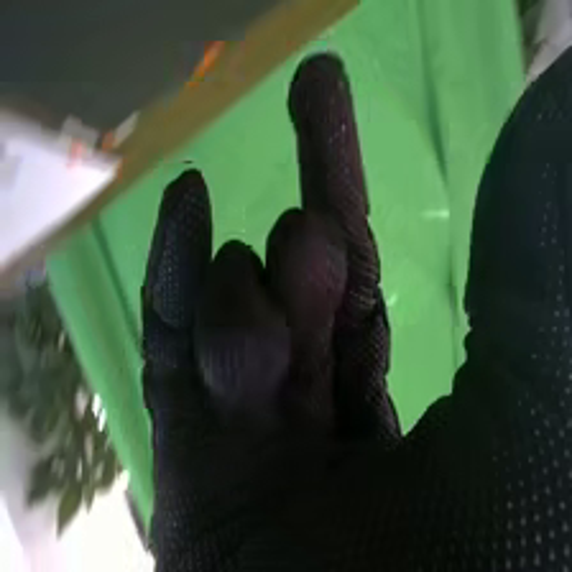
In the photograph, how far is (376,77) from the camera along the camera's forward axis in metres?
1.105

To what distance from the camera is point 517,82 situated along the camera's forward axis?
3.743 feet

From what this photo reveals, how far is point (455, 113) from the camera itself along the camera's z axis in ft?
3.737

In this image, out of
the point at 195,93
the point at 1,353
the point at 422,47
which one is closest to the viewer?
the point at 195,93

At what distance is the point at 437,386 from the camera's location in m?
1.283

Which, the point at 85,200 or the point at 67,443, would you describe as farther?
the point at 67,443

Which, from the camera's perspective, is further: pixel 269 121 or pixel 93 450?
pixel 93 450

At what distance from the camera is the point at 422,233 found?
3.891 feet

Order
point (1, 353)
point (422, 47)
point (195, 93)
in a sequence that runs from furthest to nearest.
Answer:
point (1, 353), point (422, 47), point (195, 93)

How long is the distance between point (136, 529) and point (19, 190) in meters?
3.778

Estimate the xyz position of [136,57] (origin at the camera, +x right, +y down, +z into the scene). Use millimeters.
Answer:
(-120, -100, 225)

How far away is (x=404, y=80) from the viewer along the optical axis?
111.3cm

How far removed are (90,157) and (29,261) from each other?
0.189m

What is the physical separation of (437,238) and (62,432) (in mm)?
3086

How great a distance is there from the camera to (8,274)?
38.0cm

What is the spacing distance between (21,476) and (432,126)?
10.609 feet

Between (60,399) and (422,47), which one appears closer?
(422,47)

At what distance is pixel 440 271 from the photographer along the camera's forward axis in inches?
47.77

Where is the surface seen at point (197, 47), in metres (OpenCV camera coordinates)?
(-0.085, -0.124, 0.267)

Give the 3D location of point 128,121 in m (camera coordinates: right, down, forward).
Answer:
(-0.159, -0.091, 0.284)

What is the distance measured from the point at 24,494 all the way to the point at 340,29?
3.053 metres

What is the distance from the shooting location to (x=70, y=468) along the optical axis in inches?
100.38

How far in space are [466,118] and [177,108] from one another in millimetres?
1197
